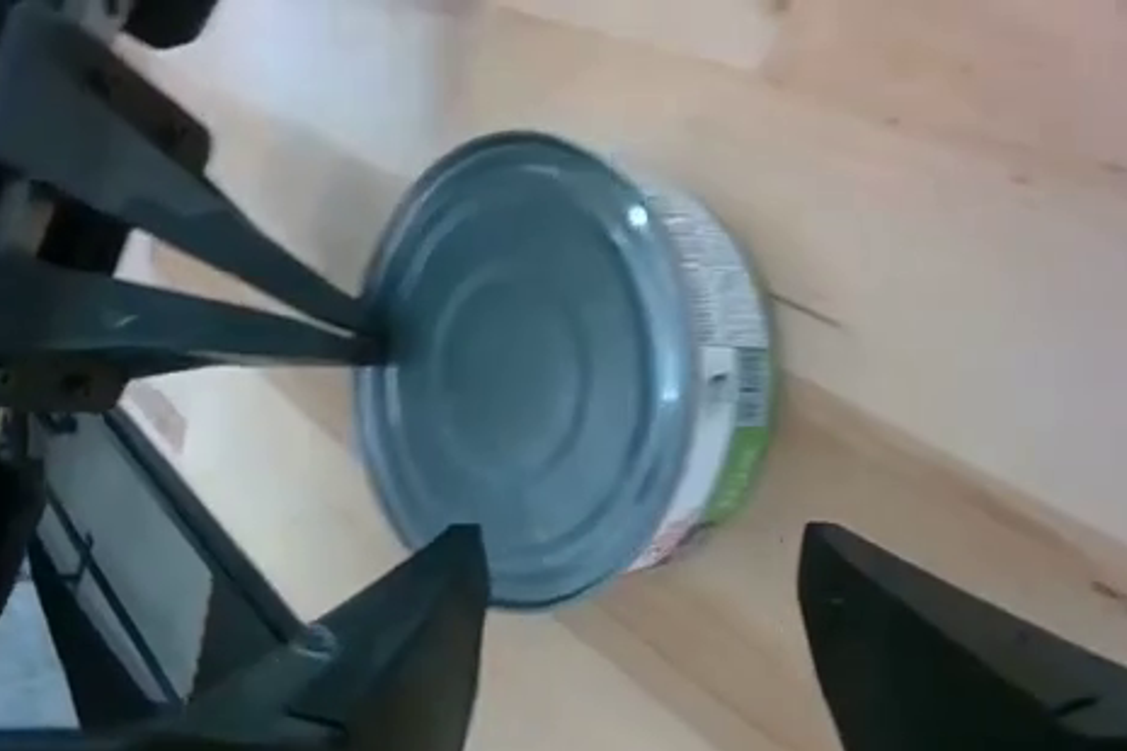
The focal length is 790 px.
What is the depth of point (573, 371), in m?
0.134
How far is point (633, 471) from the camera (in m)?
0.127
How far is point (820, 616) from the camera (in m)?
0.097
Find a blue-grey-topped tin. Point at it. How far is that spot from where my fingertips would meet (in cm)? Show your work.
Where the fingertips would meet: pixel (658, 566), depth ≈ 10.9 cm
Blue-grey-topped tin: pixel (536, 420), depth ≈ 14.0 cm
Forward = object depth - fingertip depth = 14.0 - 10.9 = 3.1 cm
Right of the fingertips ≈ -1.9 cm
Down from the fingertips ≈ -2.1 cm
Distance = √(forward² + right² + down²) = √(3.1² + (-1.9)² + (-2.1)²) = 4.2 cm
